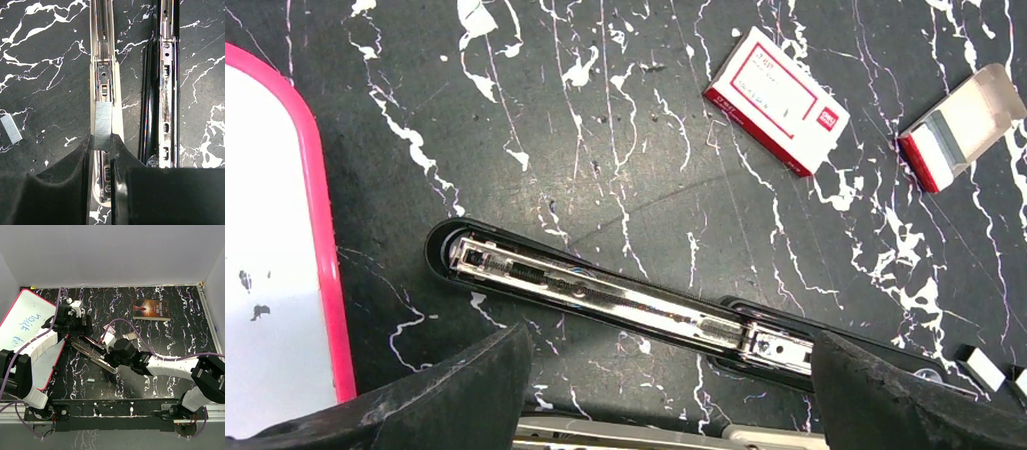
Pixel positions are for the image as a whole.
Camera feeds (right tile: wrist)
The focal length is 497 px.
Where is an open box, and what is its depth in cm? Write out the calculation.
Pixel: (959, 124)
Edge pixels: (912, 169), (1012, 85)
Apparent size = √((1012 - 912)² + (169 - 85)²) = 131 px
Physical size ≈ 7.7 cm
Depth = focal length · physical size / apparent size = 497 · 7.7 / 131 = 29.2 cm
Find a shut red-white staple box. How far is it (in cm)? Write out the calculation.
Pixel: (777, 100)
Edge pixels: (727, 58), (831, 147)
Apparent size = √((831 - 727)² + (147 - 58)²) = 137 px
Physical size ≈ 6.9 cm
Depth = focal length · physical size / apparent size = 497 · 6.9 / 137 = 25.0 cm
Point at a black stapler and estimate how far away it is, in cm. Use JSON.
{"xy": [633, 299], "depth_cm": 21.3}
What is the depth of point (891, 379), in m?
0.101
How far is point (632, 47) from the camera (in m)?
0.231
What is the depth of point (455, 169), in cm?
21.2
